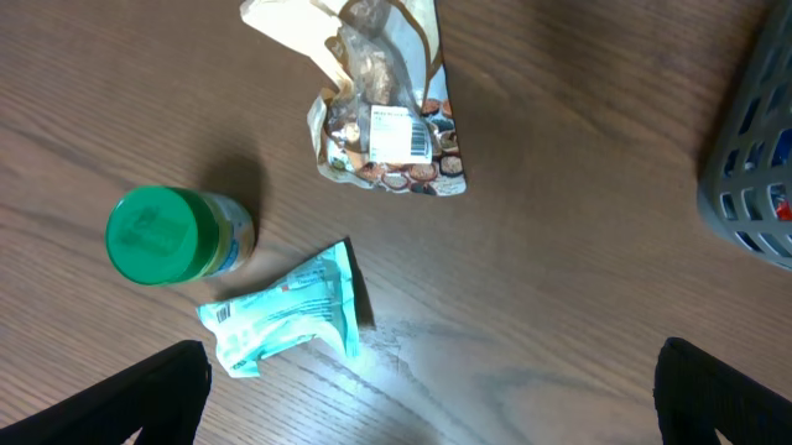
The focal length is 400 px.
Q1. I'm about to grab the green-lidded jar. How wide is it? Answer in a sentence.
A1. To grasp the green-lidded jar, the gripper must open about 6.0 cm.

Q2. Quick one: depth of the green-lidded jar? Answer in a sentence.
A2. The camera's distance to the green-lidded jar comes out to 25.5 cm.

Q3. I want to know how far the pale teal sachet is from the camera. Answer in a sentence.
A3. The pale teal sachet sits 28.5 cm from the camera.

